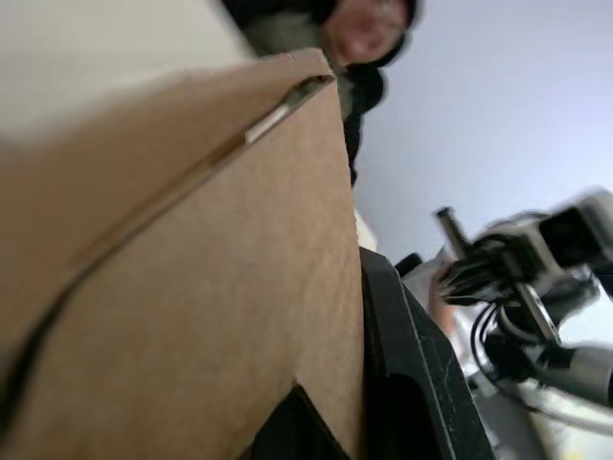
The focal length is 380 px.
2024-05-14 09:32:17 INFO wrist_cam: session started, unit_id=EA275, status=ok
Looking at this photo, what's the depth of the cardboard at (192, 287)? Round it.
5 centimetres from the camera.
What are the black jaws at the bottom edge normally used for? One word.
Gripping
Tell me how far into the scene the point at (452, 278) sits, measured from the camera. Round it.
Somewhere near 25 centimetres.
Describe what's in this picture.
A brown cardboard box fills much of the tilted view beside black gripper parts, with blurry dark equipment and cables on the right and a pale background.
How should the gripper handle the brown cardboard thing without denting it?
Grip gently, don't squeeze hard
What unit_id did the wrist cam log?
The logged unit_id is EA275.
